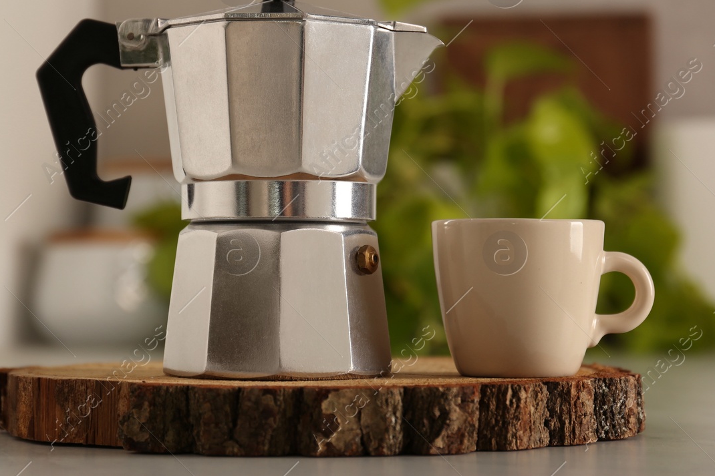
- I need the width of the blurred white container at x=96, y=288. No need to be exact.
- approx. 10 centimeters
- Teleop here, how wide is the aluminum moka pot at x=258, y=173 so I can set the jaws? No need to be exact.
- approx. 14 centimeters
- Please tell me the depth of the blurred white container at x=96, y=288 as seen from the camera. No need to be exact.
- approx. 112 centimeters
